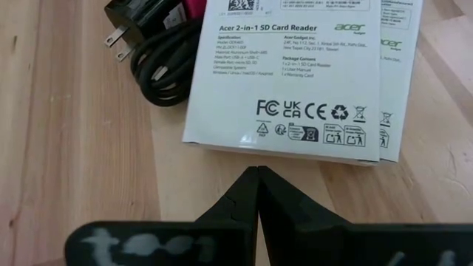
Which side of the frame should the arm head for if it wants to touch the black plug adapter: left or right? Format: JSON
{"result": "left"}

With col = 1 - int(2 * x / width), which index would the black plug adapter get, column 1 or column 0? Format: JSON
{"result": "column 1"}

